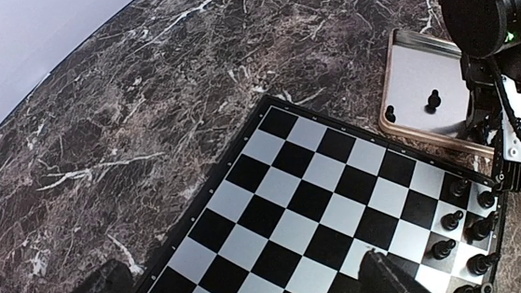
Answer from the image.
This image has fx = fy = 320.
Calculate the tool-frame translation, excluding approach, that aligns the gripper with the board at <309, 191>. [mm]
Go 59 millimetres right and 92 millimetres down.
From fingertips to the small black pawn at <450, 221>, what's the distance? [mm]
227 millimetres, roughly.
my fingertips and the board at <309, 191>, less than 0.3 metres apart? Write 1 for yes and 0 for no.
1
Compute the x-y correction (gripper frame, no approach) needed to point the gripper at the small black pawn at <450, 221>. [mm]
Move 180 millimetres right and 94 millimetres down.
